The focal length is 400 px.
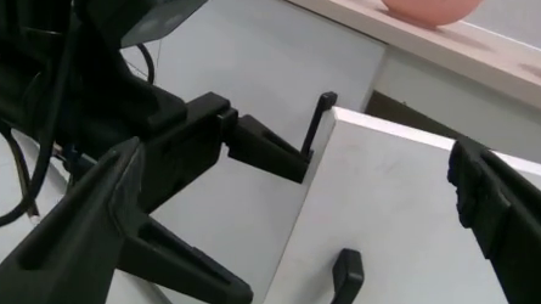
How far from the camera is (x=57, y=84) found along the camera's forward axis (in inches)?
8.05

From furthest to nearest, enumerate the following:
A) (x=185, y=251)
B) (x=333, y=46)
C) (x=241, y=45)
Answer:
1. (x=241, y=45)
2. (x=333, y=46)
3. (x=185, y=251)

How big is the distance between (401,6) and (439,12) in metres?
0.044

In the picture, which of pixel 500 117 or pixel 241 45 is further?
pixel 241 45

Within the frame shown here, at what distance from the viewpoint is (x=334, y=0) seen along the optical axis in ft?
1.529

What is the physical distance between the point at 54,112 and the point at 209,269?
0.382ft

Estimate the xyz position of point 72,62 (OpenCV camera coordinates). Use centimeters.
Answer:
(-10.2, -4.6, 20.3)

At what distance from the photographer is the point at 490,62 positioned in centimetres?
36.4

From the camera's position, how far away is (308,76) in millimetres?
498

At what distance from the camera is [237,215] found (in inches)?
25.16

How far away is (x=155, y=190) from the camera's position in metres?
0.227

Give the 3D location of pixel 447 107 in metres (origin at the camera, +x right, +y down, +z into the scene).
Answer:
(0.174, -0.044, 0.391)

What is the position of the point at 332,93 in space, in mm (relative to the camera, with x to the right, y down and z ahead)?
(72, -70, 474)

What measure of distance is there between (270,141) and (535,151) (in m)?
0.249

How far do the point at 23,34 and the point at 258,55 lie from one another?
365 mm

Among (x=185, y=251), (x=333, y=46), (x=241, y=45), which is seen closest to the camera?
(x=185, y=251)

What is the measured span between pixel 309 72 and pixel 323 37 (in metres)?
0.047

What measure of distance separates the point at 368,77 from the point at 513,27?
59.9 centimetres

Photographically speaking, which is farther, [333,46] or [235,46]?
[235,46]

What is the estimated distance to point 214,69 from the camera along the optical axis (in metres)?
0.613

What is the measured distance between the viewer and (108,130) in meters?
0.210

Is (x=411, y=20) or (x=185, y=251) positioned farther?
(x=411, y=20)

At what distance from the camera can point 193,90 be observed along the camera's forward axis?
65.8cm
